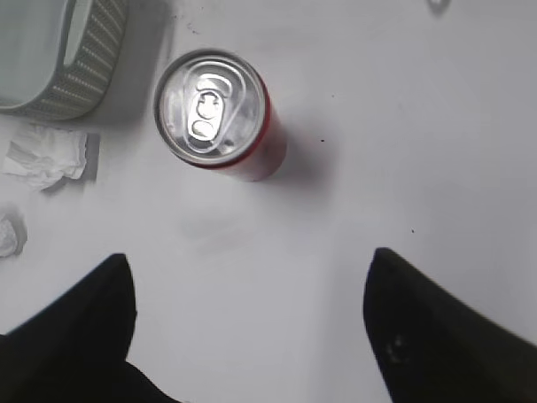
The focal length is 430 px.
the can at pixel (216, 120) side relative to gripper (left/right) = left
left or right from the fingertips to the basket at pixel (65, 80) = left
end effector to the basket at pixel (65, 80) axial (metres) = 0.196
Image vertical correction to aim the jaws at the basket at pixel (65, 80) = up
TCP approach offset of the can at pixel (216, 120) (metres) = 0.104
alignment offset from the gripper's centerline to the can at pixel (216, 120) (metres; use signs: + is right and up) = [-0.014, 0.021]
